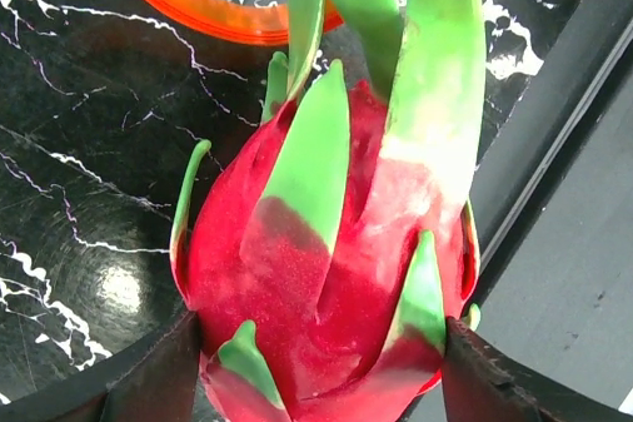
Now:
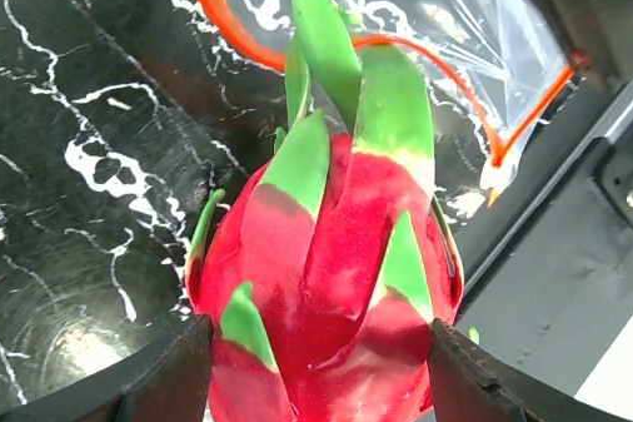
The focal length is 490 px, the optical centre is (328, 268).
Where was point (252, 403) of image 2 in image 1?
moved
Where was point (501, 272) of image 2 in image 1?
[530, 236]
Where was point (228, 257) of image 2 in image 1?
moved
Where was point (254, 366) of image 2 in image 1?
moved
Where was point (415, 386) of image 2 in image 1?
moved
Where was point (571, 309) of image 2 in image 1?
out of view
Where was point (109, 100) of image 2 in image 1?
out of view
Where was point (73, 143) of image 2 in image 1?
out of view
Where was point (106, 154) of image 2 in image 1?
out of view
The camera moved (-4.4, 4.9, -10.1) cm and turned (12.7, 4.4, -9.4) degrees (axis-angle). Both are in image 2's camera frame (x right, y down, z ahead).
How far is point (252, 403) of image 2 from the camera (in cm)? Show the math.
Match in image 1: it moved, so can't triangulate
Depth ≈ 14.0 cm
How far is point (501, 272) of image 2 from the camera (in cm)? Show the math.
Match in image 1: (530, 236)
Lens distortion: small
With the camera's turn undone = (530, 236) rotated by (-12.7, -4.4, 9.4) degrees = (484, 374)
Disparity in y = 374 - 272 = 102 px
Pixels from centre = 374 - 268 = 106 px
Depth = (focal length · move down - pixels from centre · move ahead) / disparity = (490 · 4.9 - 106 · (-10.1)) / 102 = (2401 - (-1070.6)) / 102 = 3471.6 / 102 = 34.0 cm
